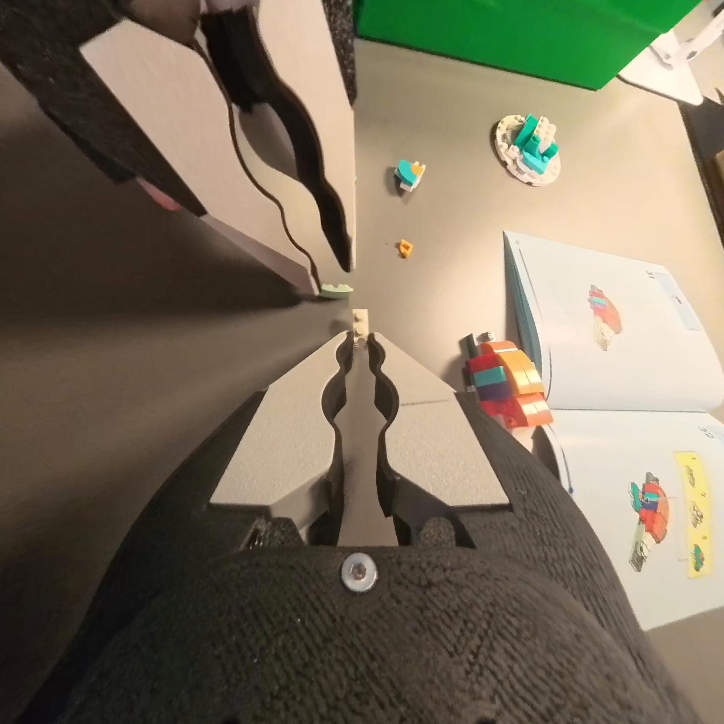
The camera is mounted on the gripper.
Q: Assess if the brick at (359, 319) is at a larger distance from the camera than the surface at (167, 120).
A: yes
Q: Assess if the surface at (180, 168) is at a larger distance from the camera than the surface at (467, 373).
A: no
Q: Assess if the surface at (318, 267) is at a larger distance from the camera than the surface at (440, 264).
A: no
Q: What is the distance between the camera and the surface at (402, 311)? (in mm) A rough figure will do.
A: About 176 millimeters.
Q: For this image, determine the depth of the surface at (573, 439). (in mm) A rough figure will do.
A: The surface at (573, 439) sits about 178 millimeters away.
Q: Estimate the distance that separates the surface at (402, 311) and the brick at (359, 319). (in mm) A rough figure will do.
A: Somewhere around 34 millimeters.
